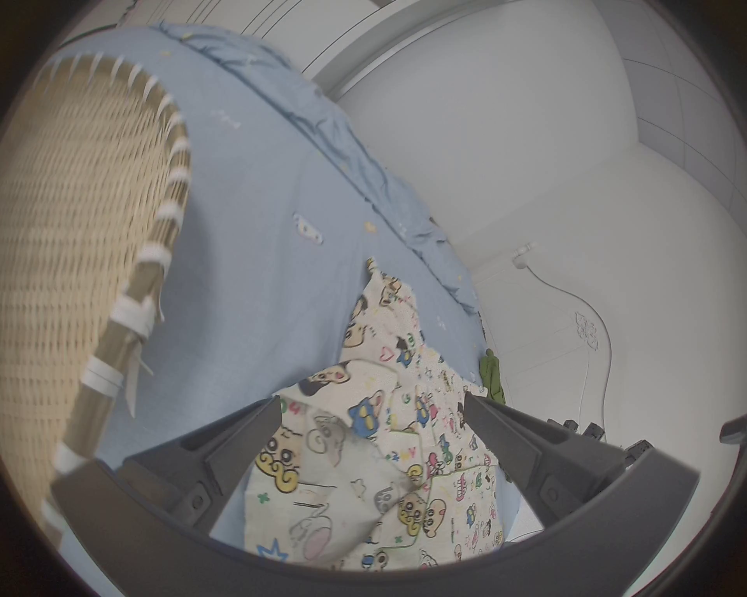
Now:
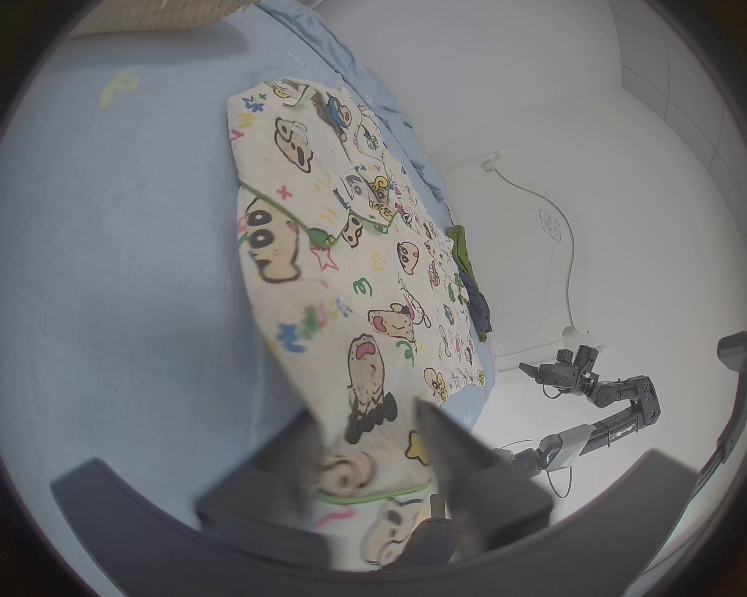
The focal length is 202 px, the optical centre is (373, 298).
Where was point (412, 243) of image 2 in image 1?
[440, 498]
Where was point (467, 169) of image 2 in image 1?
[498, 266]
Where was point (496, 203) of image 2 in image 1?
[530, 307]
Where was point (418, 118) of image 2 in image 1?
[447, 210]
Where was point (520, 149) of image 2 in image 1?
[551, 240]
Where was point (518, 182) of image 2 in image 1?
[552, 281]
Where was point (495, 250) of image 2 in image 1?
[529, 362]
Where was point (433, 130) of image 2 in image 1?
[462, 221]
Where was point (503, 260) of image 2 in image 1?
[537, 374]
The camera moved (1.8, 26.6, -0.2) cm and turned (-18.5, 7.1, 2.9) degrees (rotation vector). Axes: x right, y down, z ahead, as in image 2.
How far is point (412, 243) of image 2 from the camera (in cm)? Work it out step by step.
In image 1: (440, 498)
Lens distortion: too large to triangulate
Estimated depth ≈ 27.8 cm
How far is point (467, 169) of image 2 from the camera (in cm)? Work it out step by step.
In image 1: (498, 266)
Lens distortion: too large to triangulate
Estimated depth ≈ 125.2 cm
